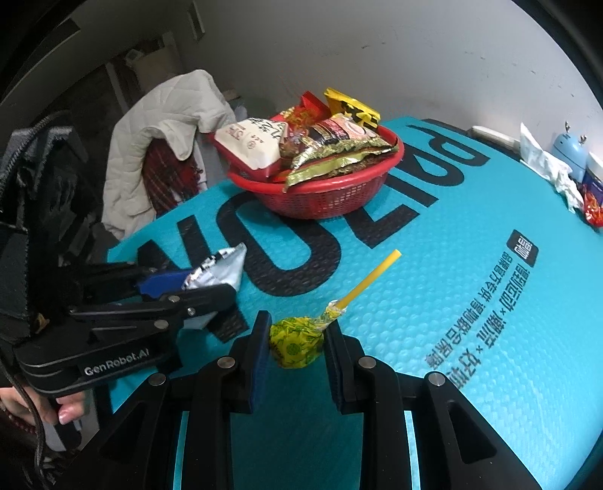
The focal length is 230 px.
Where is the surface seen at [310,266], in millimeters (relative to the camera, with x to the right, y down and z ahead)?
(11, 7, 185)

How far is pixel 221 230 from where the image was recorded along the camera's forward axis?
23.7 centimetres

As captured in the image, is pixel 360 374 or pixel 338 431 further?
pixel 338 431

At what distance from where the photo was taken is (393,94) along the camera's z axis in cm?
47.5

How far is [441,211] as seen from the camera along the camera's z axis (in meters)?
0.198

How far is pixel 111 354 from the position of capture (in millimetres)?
65

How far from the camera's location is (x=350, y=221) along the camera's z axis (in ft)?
0.690

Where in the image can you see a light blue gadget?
(569,151)

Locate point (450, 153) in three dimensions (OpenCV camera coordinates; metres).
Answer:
(0.238, -0.162, 0.274)

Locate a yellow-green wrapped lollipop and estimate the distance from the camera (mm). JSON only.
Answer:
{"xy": [296, 341], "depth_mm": 101}

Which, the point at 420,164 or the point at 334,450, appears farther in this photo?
the point at 420,164

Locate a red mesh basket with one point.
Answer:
(332, 196)

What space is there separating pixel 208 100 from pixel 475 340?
709mm

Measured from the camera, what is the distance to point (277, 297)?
17.1 centimetres

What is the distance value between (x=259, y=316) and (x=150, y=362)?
58 mm

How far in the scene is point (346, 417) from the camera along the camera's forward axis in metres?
0.107

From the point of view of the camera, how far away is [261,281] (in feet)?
0.603

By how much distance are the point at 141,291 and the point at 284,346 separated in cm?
10.7

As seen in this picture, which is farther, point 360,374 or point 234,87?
point 234,87

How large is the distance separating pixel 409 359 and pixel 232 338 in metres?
0.120
